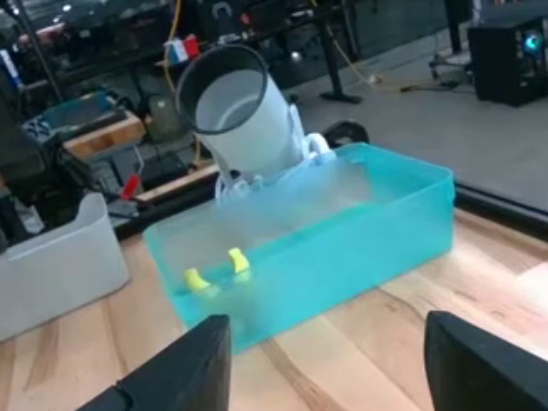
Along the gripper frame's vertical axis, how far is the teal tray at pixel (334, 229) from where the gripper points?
Shift 7.5 cm down.
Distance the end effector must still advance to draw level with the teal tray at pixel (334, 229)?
29.9 cm in the pointing direction.
